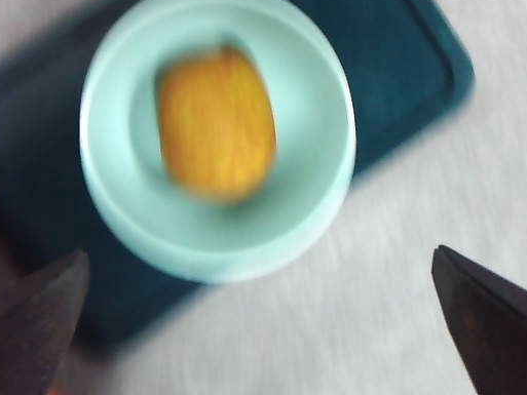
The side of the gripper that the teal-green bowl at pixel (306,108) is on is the right.
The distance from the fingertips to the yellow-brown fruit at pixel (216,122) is 11 cm.
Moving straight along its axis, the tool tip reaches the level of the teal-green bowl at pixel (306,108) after 14 cm.
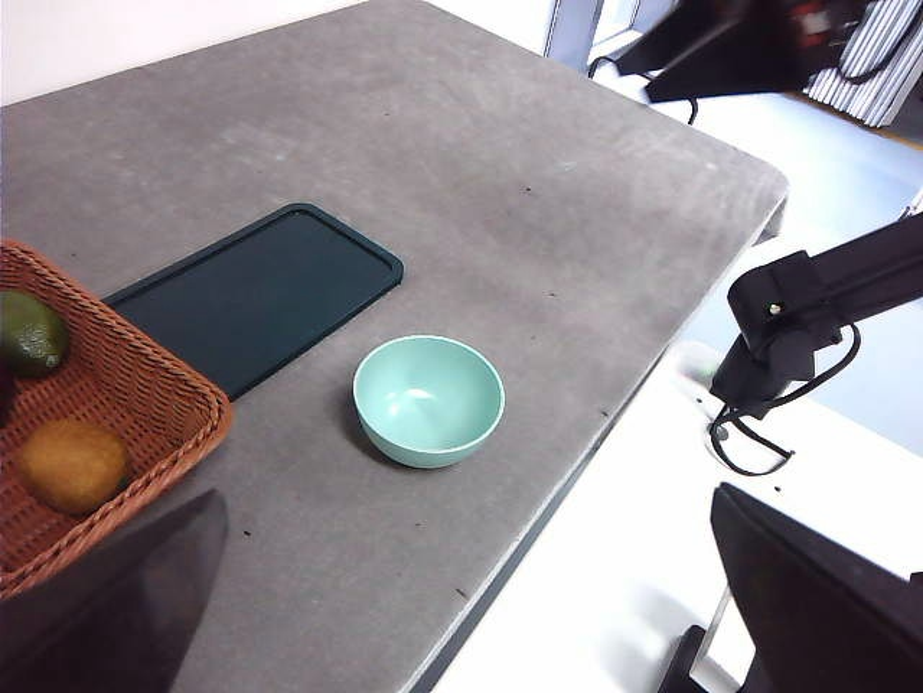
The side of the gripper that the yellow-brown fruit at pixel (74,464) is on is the left.
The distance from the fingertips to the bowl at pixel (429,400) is 45 cm.
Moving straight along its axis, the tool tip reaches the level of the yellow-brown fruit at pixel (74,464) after 27 cm.
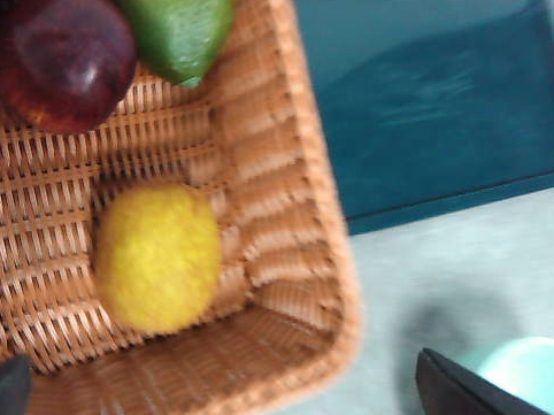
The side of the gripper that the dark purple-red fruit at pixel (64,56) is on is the left.
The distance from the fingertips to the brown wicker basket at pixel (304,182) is 15 cm.
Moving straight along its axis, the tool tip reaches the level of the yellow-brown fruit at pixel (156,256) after 11 cm.
